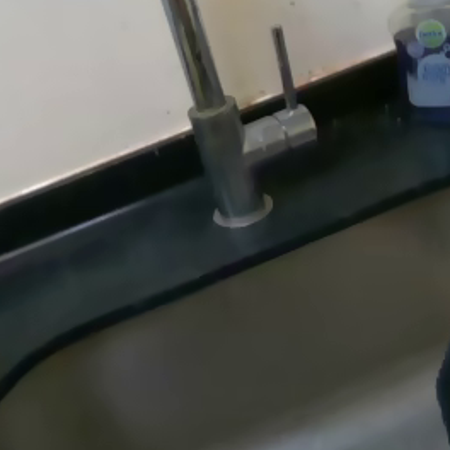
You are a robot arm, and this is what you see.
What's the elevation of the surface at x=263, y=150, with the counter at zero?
5.4 centimeters
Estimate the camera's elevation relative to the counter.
24.6 centimeters
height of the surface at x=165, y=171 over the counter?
2.2 centimeters
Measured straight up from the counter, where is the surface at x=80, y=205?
2.3 centimeters
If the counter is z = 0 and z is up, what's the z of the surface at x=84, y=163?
5.5 centimeters
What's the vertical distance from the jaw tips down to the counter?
17.6 centimeters
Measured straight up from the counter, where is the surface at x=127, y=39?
14.7 centimeters
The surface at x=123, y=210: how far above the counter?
0.0 centimeters
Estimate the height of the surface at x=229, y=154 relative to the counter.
6.2 centimeters
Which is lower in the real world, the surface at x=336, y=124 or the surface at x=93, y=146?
The surface at x=336, y=124
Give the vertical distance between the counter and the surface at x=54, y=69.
14.5 centimeters
